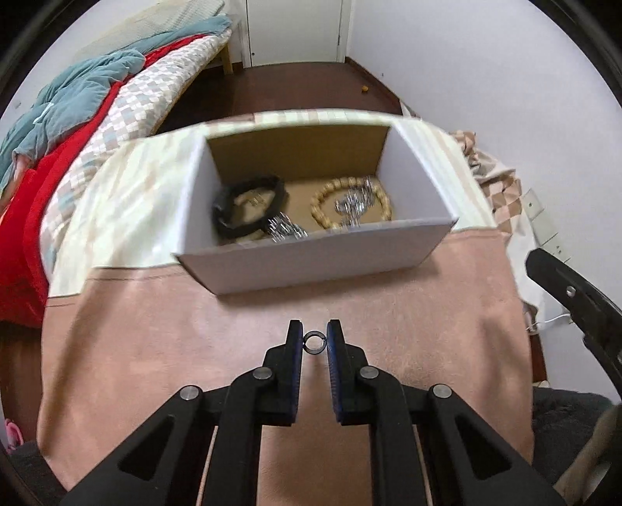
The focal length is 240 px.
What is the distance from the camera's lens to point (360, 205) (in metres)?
0.223

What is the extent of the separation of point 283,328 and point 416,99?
4.497 feet

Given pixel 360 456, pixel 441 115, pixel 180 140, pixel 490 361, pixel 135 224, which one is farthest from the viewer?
pixel 441 115

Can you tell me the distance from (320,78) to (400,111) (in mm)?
695

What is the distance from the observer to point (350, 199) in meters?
0.226

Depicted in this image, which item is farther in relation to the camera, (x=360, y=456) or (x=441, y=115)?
(x=441, y=115)

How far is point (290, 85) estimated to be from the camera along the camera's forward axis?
1.292 metres

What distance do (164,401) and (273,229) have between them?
6.75 inches

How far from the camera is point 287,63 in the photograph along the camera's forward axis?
61.76 inches

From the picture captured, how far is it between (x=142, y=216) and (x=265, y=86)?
1.605 metres

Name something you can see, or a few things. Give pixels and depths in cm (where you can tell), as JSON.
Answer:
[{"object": "pale wooden-bead bracelet", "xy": [320, 199]}, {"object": "black band bracelet", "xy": [248, 206]}, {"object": "white cardboard box", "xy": [311, 260], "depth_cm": 15.0}, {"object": "small dark metal ring", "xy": [313, 343]}, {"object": "pink cloth-covered table", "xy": [156, 343], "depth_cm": 15.8}]

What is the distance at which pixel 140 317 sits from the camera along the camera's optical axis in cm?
16.5

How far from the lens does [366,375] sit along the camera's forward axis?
72 mm

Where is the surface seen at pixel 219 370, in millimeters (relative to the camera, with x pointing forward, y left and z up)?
(154, 69, -78)

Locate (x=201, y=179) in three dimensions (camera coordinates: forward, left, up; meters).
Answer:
(0.161, 0.085, 0.065)

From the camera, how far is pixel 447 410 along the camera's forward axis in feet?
0.170

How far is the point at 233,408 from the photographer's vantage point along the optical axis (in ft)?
0.188

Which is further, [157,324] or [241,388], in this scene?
[157,324]
